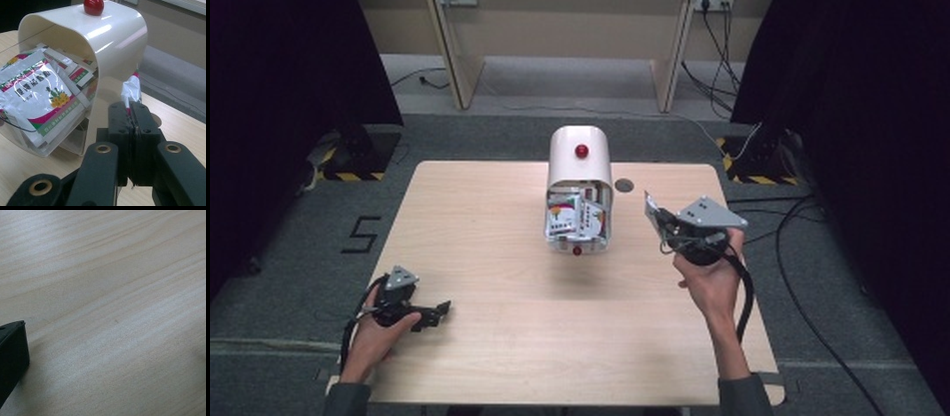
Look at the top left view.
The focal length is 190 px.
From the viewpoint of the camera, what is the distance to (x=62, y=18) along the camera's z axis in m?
0.220

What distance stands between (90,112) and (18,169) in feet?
0.485

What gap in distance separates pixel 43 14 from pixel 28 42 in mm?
62

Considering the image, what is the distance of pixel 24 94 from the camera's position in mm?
194

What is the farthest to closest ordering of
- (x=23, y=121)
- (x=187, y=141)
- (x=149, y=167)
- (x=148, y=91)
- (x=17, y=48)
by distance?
(x=148, y=91)
(x=187, y=141)
(x=17, y=48)
(x=23, y=121)
(x=149, y=167)

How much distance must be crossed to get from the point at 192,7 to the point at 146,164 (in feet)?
4.885

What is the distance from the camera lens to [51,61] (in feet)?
0.719

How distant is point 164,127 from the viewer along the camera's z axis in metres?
0.421

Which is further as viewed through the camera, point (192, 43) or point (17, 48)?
point (192, 43)

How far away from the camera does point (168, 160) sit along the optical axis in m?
0.063

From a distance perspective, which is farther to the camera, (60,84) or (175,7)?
(175,7)

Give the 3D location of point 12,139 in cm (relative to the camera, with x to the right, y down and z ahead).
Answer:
(-9.9, 4.1, 21.4)

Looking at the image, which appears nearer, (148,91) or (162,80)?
(148,91)

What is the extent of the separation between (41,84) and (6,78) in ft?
0.108

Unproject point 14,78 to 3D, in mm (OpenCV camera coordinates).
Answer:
(-87, -24, 193)

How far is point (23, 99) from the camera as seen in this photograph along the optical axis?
191 millimetres

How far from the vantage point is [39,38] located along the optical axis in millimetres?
279

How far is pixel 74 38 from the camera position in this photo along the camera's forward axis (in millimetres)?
314

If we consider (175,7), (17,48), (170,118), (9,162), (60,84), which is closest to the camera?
(60,84)

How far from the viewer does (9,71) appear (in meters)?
0.192

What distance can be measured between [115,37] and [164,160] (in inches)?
7.83

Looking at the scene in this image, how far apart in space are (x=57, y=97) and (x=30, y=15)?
103mm

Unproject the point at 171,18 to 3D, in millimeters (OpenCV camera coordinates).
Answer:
(504, -620, 1395)
